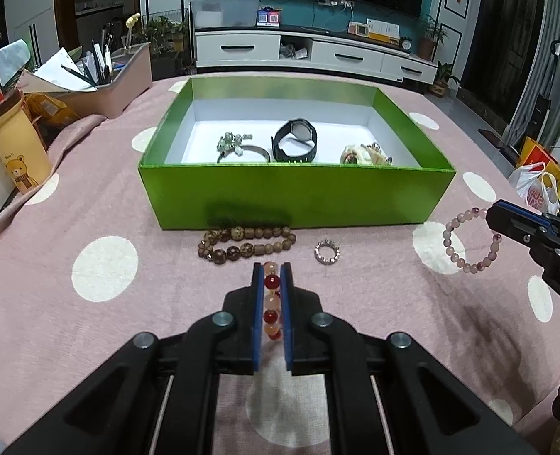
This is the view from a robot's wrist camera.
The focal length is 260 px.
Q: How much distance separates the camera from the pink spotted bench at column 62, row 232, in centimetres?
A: 19.9 centimetres
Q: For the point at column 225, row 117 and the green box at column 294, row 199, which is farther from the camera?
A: the point at column 225, row 117
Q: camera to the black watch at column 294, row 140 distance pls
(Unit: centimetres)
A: 32.5 centimetres
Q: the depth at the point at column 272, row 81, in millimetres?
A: 305 millimetres
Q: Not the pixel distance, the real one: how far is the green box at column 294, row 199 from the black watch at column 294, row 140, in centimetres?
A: 15.4 centimetres
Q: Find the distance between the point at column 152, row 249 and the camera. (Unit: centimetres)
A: 20.5 centimetres
